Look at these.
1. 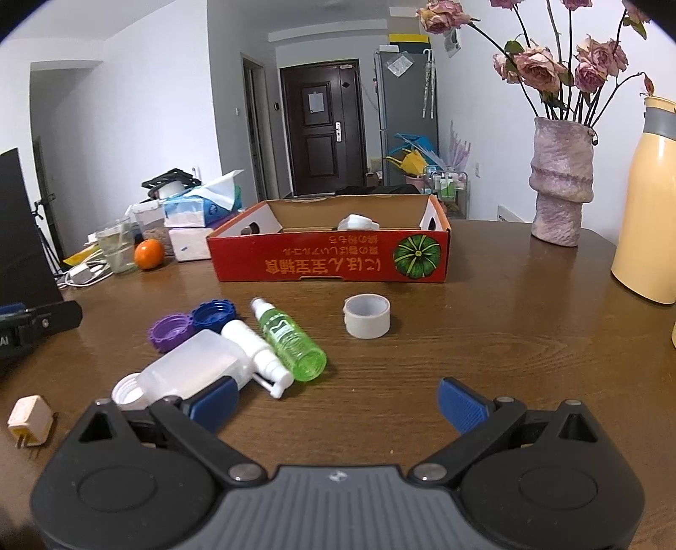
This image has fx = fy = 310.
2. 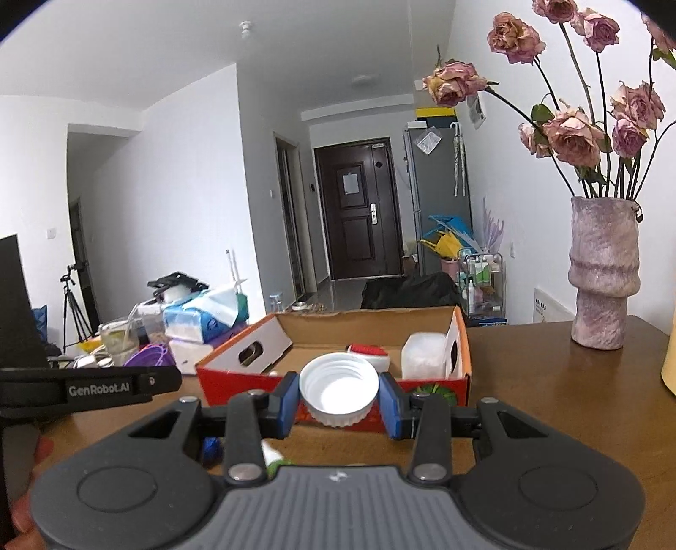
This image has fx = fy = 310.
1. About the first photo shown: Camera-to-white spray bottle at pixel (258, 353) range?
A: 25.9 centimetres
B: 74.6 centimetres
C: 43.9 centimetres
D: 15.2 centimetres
A
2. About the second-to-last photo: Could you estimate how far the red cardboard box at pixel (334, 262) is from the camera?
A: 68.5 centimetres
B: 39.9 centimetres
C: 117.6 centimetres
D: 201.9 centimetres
B
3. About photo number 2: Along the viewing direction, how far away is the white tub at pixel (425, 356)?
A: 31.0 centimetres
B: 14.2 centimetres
A
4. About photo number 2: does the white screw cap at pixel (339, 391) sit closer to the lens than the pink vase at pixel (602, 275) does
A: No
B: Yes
B
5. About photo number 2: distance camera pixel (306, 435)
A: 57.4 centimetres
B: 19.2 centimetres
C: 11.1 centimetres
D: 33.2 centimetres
D
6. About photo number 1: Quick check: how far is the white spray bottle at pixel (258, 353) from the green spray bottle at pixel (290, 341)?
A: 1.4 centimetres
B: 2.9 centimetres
B
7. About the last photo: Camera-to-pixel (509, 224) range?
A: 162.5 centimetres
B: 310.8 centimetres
A
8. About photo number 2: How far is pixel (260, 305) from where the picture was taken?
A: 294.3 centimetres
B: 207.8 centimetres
A
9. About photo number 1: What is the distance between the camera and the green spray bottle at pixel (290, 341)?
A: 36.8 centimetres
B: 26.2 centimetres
B
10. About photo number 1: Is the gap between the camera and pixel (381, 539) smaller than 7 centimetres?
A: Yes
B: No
A
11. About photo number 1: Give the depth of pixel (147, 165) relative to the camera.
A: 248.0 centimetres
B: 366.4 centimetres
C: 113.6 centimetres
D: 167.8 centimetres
A
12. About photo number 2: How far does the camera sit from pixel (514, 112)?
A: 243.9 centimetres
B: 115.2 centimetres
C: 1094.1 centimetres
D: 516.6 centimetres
B
